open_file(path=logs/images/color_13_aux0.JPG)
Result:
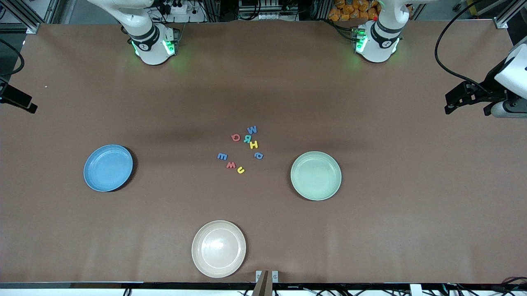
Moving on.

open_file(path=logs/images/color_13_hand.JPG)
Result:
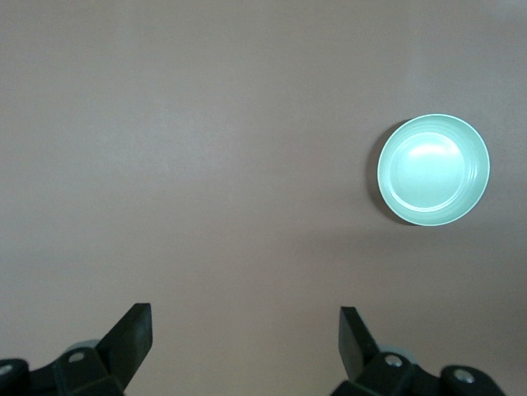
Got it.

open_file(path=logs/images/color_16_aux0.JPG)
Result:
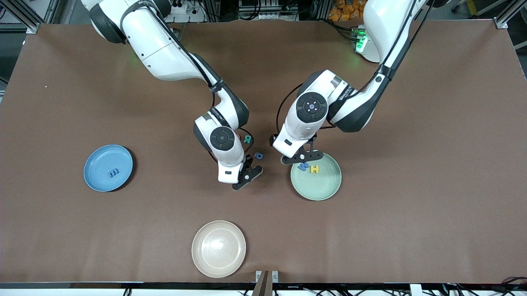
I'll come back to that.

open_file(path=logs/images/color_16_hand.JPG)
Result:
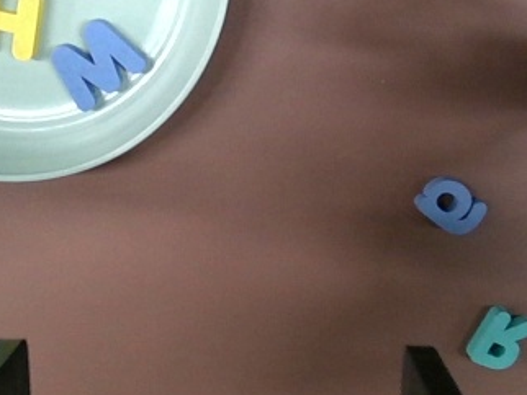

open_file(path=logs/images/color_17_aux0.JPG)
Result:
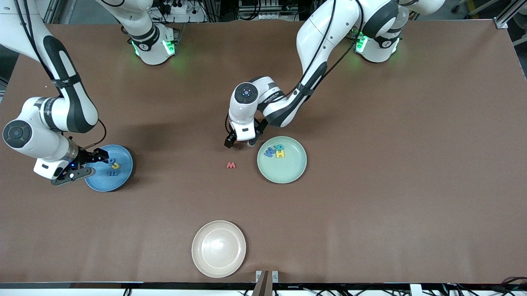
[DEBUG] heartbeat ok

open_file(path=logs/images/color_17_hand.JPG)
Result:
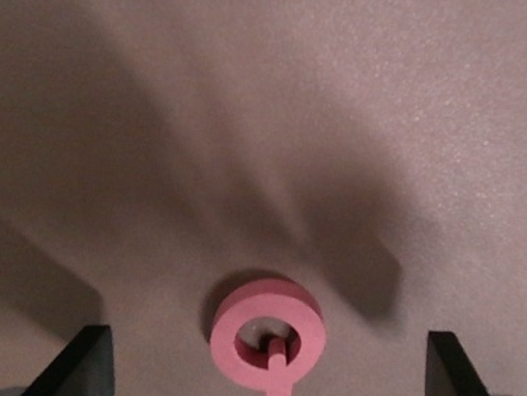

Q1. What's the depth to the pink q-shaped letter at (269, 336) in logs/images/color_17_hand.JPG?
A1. 16.1 cm

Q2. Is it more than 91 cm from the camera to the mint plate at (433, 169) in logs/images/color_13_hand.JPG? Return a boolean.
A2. False

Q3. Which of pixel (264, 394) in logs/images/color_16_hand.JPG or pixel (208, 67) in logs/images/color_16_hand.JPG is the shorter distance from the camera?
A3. Pixel (208, 67) in logs/images/color_16_hand.JPG

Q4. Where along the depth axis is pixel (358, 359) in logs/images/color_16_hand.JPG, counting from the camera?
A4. 36.1 cm

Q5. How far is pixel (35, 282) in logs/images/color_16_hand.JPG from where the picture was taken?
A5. 33.5 cm

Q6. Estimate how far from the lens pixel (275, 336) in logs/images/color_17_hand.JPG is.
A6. 16.1 cm

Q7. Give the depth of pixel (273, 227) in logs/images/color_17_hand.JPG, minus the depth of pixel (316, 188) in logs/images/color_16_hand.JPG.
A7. -17.4 cm

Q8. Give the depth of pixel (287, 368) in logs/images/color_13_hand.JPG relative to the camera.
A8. 63.8 cm

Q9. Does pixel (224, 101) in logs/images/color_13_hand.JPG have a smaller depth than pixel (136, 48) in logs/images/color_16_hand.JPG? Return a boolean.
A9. False

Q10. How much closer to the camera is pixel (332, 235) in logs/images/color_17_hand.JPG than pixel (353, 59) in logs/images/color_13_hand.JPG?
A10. 41.8 cm

